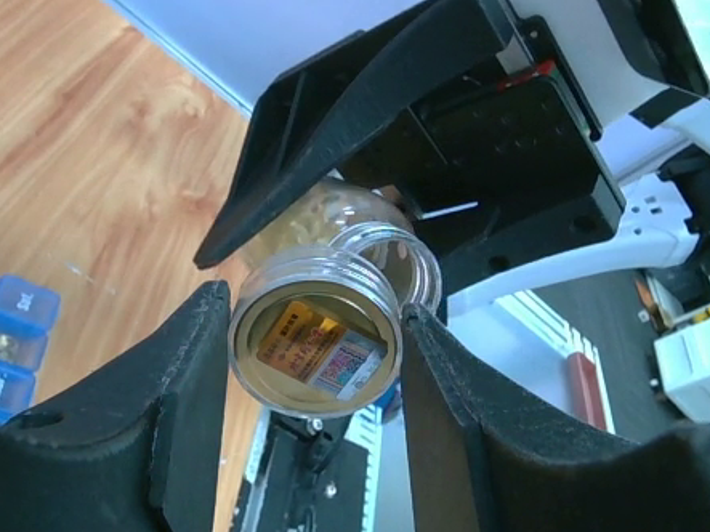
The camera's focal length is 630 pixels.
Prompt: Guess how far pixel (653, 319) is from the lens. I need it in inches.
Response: 154.6

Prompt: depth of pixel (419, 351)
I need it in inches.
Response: 4.2

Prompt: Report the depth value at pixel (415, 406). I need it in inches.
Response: 3.3

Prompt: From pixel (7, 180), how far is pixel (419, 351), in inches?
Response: 16.6

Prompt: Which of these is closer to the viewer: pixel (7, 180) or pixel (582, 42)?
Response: pixel (582, 42)

